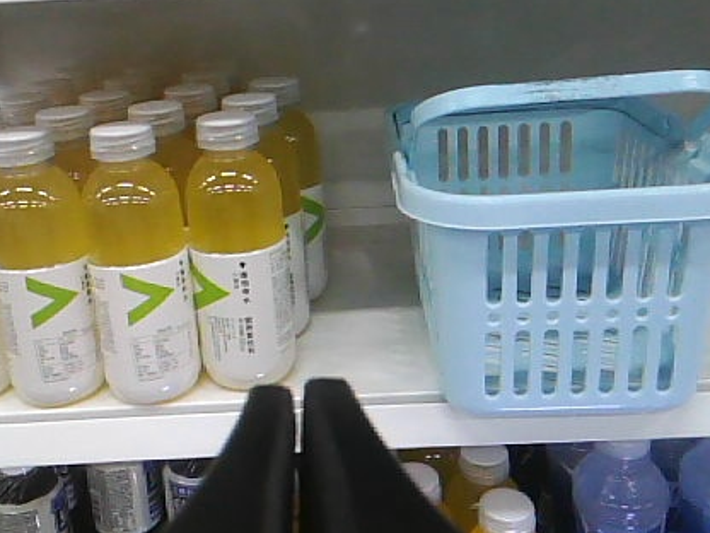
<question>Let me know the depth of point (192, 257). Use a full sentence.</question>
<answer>The camera sees point (192, 257) at a depth of 21.2 in.</answer>
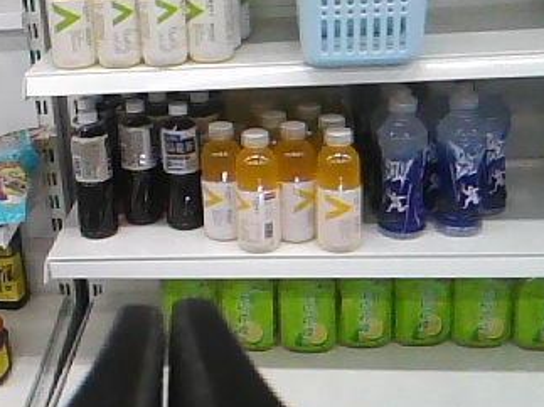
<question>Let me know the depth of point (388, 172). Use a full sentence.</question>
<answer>The camera sees point (388, 172) at a depth of 50.5 in.</answer>
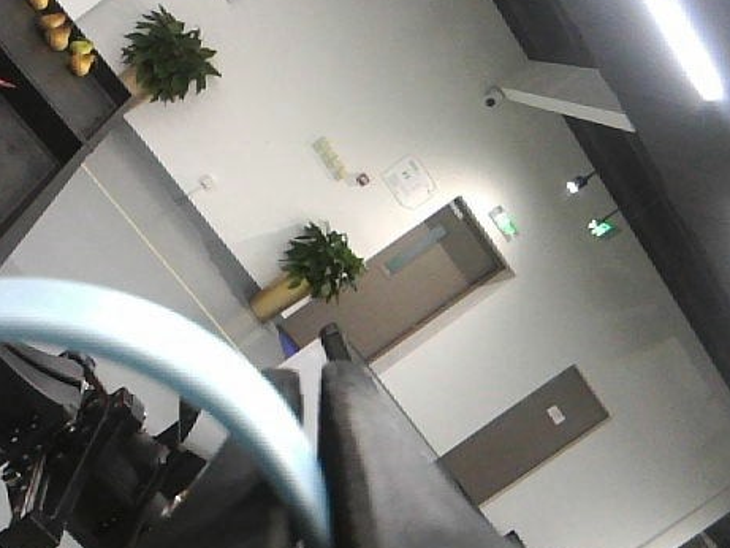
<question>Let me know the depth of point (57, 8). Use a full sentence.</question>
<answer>The camera sees point (57, 8) at a depth of 100.8 in.</answer>
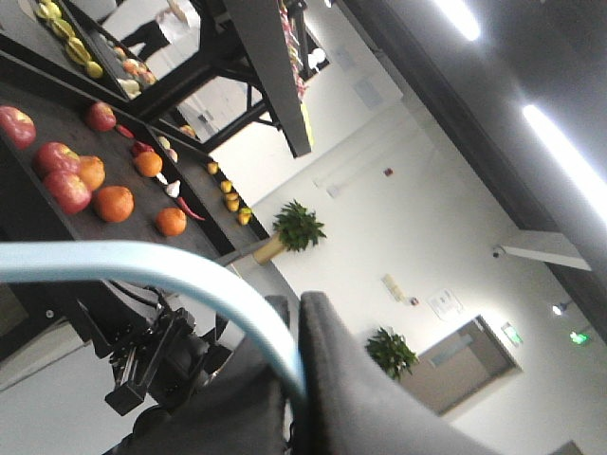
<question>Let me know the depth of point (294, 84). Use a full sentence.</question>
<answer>The camera sees point (294, 84) at a depth of 59.3 in.</answer>
